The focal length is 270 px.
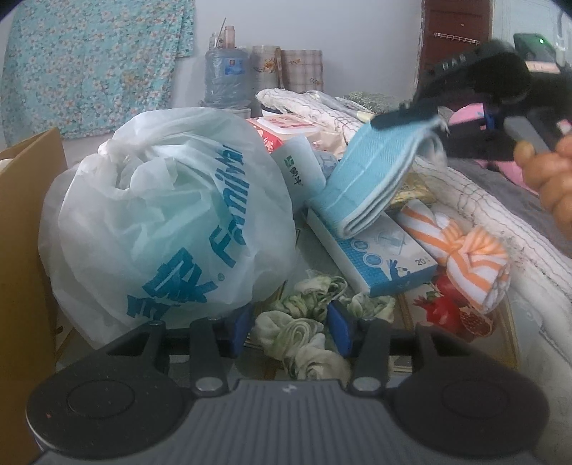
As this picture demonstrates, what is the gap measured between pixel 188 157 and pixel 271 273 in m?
0.083

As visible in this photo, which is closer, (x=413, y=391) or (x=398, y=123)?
(x=413, y=391)

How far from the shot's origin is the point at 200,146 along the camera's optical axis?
0.162m

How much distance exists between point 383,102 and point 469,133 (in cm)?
49.5

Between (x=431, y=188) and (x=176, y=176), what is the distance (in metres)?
0.270

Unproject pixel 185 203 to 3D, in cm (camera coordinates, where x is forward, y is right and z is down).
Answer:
(12.8, -5.3, -2.1)

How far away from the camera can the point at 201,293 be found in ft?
0.397

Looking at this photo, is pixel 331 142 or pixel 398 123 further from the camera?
pixel 331 142

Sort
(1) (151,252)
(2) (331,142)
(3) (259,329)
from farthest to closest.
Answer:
(2) (331,142), (3) (259,329), (1) (151,252)

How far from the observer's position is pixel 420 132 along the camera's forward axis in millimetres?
179

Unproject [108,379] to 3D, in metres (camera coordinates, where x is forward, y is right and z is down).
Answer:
(0.053, -0.049, 0.036)

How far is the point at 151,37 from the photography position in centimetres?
109.9

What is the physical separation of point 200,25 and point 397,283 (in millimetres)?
1838

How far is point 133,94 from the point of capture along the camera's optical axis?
1.268m

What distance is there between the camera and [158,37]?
1120 millimetres

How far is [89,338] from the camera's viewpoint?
0.106m

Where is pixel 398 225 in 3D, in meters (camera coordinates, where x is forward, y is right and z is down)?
(0.229, 0.099, -0.017)

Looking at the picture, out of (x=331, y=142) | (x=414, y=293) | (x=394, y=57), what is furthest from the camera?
(x=394, y=57)

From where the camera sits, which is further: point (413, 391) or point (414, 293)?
point (414, 293)

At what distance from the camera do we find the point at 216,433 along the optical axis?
1.70 inches

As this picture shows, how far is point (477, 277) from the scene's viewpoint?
0.533 feet

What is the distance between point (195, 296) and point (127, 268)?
0.036 m

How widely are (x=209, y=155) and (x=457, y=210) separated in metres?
0.254
